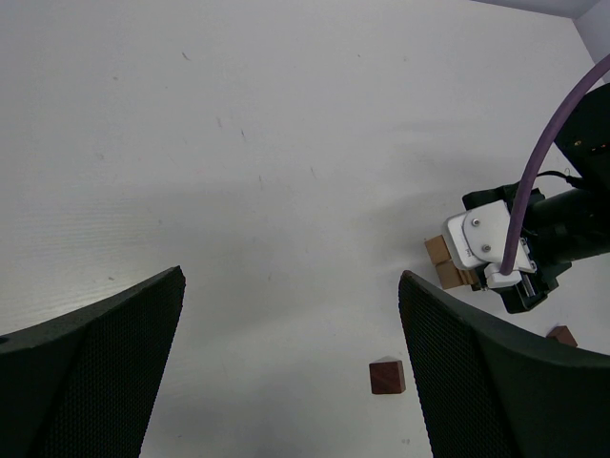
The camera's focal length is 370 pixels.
**How far forward is the dark brown cube @ (386, 372), measured from the fingertips along where the gripper points? Answer in a sentence.**
I'd say 5.0 centimetres.

